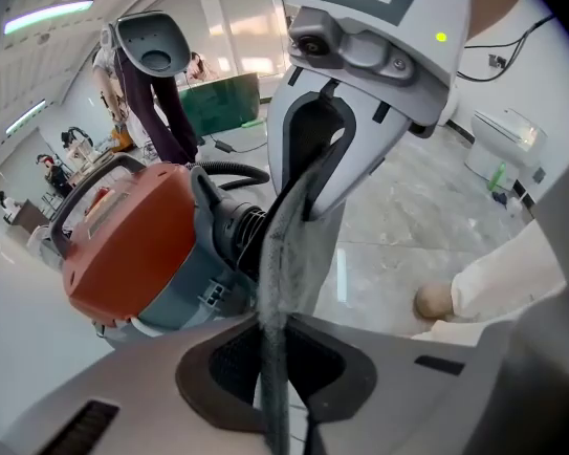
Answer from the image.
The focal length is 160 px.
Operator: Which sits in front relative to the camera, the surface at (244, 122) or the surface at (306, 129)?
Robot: the surface at (306, 129)
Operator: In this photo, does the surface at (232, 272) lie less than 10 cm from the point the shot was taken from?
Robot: nope
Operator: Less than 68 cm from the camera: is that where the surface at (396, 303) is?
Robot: yep
